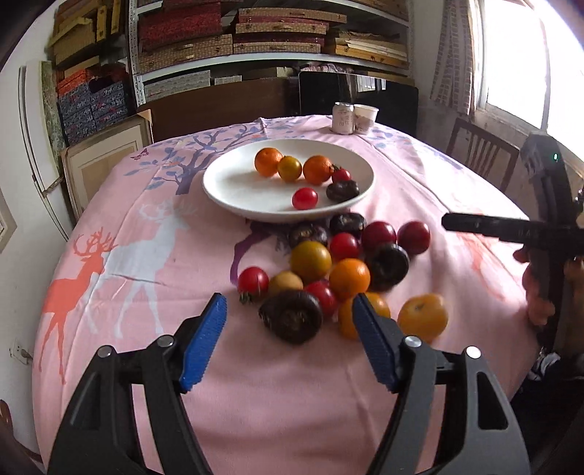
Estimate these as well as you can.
From the lens, pixel (308, 66) is about 45 in away.
From the lens, pixel (281, 147) is about 16 in away.
From the lens, pixel (195, 412) is about 4 in away.
From the lens, pixel (286, 67) is about 44 in away.
From the lens, pixel (429, 299) is about 6 in away.
